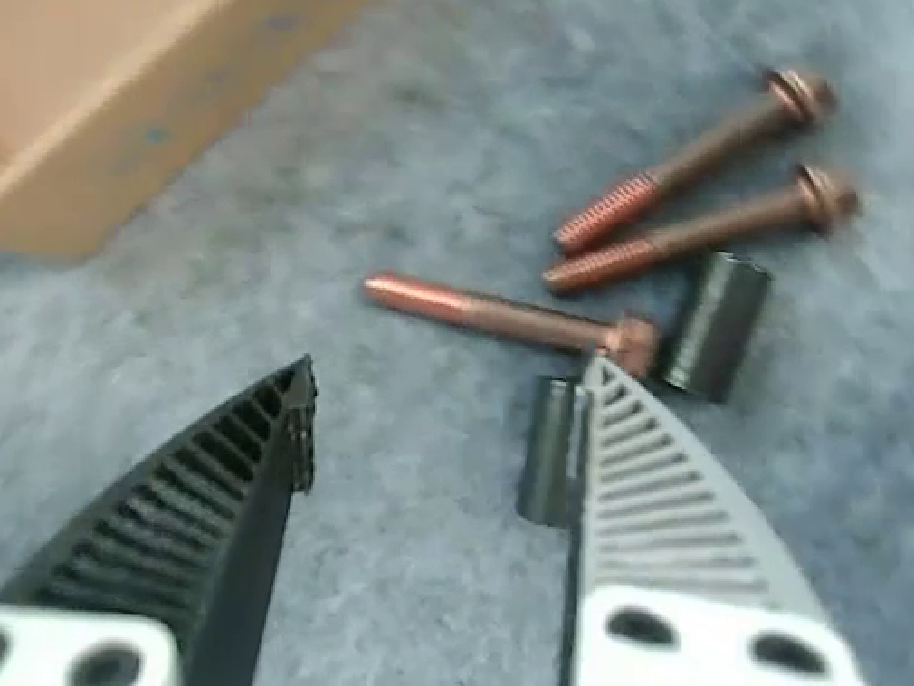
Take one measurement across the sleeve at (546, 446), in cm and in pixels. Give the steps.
Real size ≈ 3.6 cm
Edge pixels: (541, 524), (552, 378)
Size in the image = √((552 − 541)² + (524 − 378)²) = 146 px
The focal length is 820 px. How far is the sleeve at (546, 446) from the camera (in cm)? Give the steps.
Distance from the camera = focal length × real size ÷ size in the image = 820 × 3.6 ÷ 146 = 20.2 cm
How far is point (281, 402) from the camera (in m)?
0.12
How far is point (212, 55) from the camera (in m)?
0.21
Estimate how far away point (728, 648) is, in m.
0.07
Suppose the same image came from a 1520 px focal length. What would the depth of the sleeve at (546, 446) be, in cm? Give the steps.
Distance from the camera = focal length × real size ÷ size in the image = 1520 × 3.6 ÷ 146 = 37.5 cm
